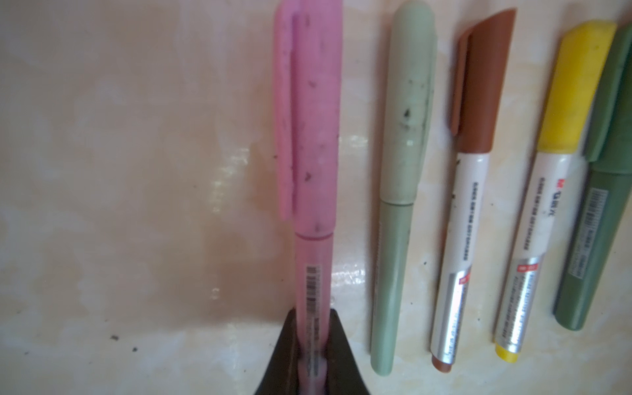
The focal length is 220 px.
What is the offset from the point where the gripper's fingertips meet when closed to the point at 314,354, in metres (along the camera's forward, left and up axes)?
(-0.023, -0.002, 0.002)

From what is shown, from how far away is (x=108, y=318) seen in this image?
0.086 m

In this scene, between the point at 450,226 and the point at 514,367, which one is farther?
the point at 514,367

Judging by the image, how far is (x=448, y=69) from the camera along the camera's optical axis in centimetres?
8.1

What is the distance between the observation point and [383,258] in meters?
0.089

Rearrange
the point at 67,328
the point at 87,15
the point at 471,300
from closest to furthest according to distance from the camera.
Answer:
the point at 87,15
the point at 67,328
the point at 471,300

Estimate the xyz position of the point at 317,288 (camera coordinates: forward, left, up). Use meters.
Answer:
(0.065, -0.002, -0.026)

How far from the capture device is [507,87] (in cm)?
8.6

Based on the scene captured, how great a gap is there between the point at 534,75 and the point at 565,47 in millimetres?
11

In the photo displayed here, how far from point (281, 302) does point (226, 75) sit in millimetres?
85

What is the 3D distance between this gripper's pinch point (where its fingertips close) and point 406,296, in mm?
47

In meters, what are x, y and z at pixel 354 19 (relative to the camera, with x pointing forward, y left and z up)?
(0.072, -0.014, 0.053)

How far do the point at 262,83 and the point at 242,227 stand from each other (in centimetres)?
4.9

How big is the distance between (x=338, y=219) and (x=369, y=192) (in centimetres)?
1.6

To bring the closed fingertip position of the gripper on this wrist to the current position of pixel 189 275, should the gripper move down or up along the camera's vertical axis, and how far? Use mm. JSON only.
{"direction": "up", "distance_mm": 21}

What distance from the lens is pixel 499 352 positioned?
0.116m

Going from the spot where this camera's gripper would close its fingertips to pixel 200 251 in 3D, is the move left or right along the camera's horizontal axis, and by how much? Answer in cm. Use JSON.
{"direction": "left", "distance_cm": 4.1}

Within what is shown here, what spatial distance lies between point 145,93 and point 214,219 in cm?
4.4

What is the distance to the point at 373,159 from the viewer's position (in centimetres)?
8.6

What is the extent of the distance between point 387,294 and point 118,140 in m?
0.112

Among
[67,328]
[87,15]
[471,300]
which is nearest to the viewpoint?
[87,15]

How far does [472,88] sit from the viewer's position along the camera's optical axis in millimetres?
77

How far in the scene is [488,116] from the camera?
77 mm

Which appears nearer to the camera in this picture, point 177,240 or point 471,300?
point 177,240

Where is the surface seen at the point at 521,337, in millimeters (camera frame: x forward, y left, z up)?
(109, -104, -67)

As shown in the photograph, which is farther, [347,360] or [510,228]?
[510,228]

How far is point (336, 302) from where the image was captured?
100mm
